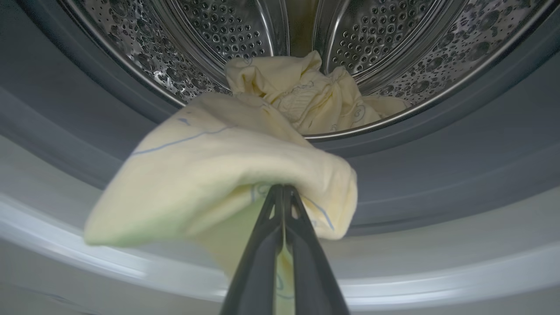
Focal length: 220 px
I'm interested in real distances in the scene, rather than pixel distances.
Euclidean the spot at pixel column 488, row 195–the spot at pixel column 443, row 232: 46 mm.
true distance the spot at pixel column 482, row 190 to the spot at pixel column 400, row 170: 37 mm.
nearer item, the spot at pixel column 443, row 232 vs the spot at pixel column 482, row 190: The spot at pixel column 482, row 190.
the spot at pixel column 488, row 195 camera distance: 90 mm.
the spot at pixel column 384, row 299 distance from viewpoint: 159 mm.
